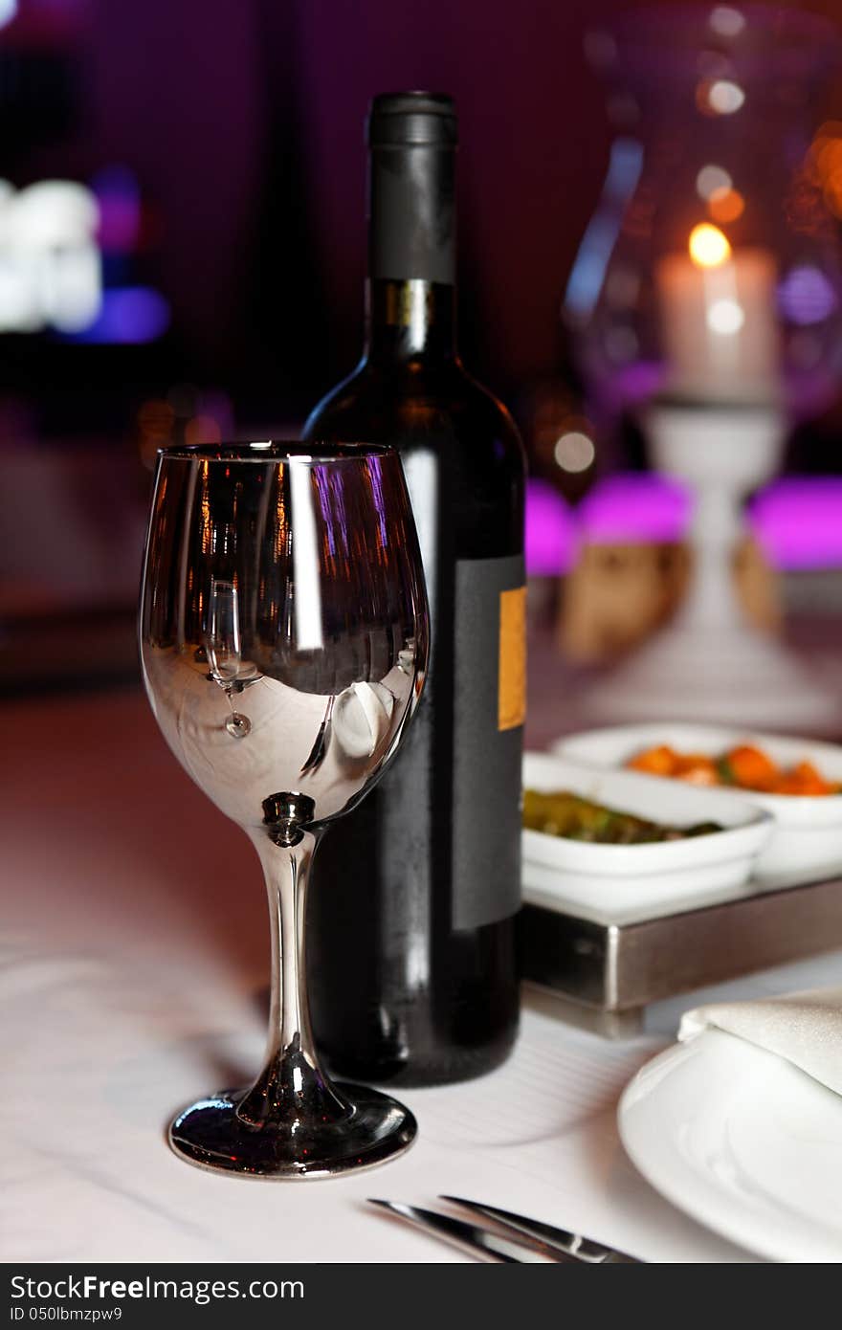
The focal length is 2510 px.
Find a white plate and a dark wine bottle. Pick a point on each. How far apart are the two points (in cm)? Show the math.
White plate: at (637, 865), depth: about 85.6 cm
Dark wine bottle: at (471, 710), depth: about 81.0 cm
Offset in the image plane: about 7.9 cm
Depth offset = 85.6 - 81.0 = 4.6 cm
Distance = sqrt(offset in the image plane^2 + depth offset^2) = sqrt(7.9^2 + 4.6^2) = 9.1 cm
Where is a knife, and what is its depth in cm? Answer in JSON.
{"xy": [547, 1233], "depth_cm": 66.2}
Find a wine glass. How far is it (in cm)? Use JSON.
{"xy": [283, 729], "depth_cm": 71.5}
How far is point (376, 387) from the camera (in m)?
0.804
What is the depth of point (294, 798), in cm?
73.2
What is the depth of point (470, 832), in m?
0.811
